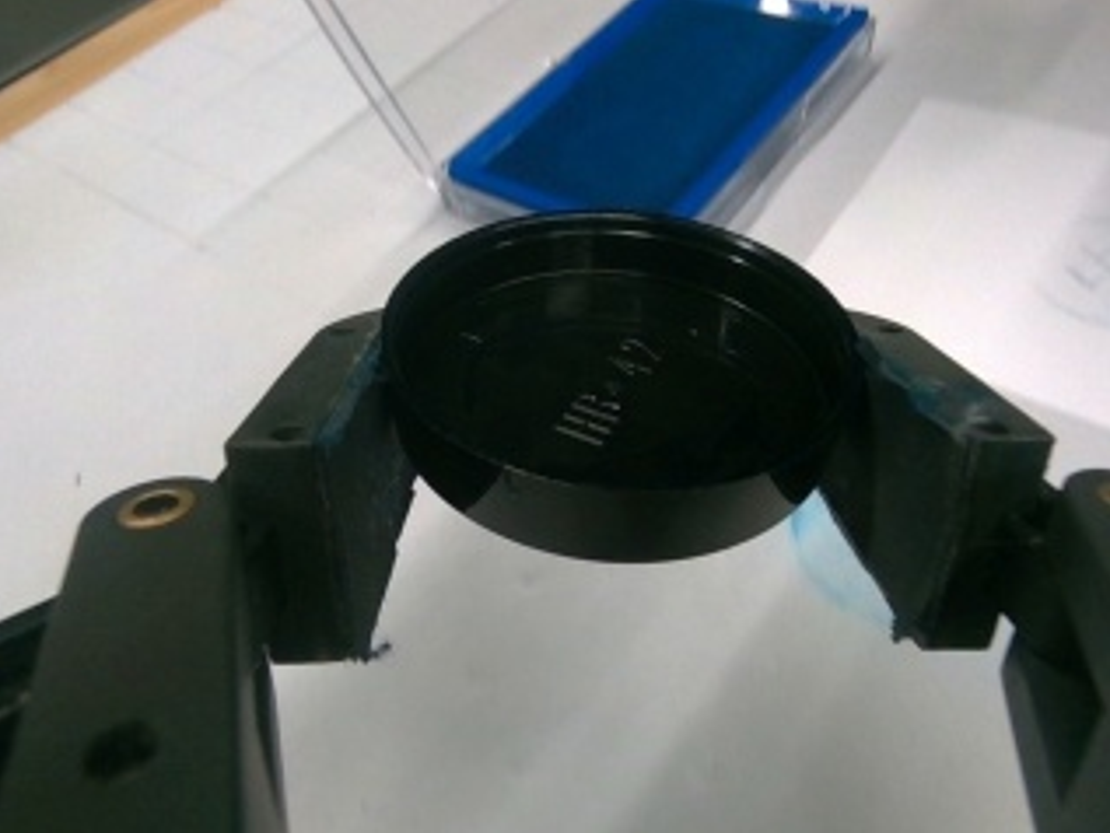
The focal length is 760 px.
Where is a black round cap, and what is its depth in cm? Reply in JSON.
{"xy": [625, 369], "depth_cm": 9.9}
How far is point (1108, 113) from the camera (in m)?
0.235
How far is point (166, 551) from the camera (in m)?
0.065
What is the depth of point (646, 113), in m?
0.249
